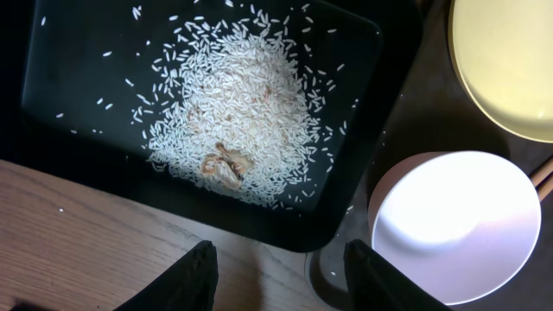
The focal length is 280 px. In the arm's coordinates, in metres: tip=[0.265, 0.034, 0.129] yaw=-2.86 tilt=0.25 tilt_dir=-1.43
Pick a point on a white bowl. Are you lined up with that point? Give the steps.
White bowl: at (455, 211)
Where the gripper would land: (271, 162)
Offset right in the image ≈ 0.161 m
Offset up in the image ≈ -0.044 m
Image right, in the arm's axes = (cos(yaw), sin(yaw)) = (cos(-2.86), sin(-2.86)) = (-0.961, -0.278)
Image up, in the arm's axes = (-sin(yaw), cos(yaw)) = (0.278, -0.961)
Move = offset right * image right + offset up * image up = 0.161 * (-0.961, -0.278) + (-0.044) * (0.278, -0.961) = (-0.167, -0.002) m
Goal = tip + move = (0.265, 0.034) + (-0.167, -0.002) = (0.098, 0.032) m
Distance to move = sqrt((-0.167)^2 + (-0.002)^2) = 0.167 m
Lined up (within 0.02 m)? 0.167 >= 0.02, so no
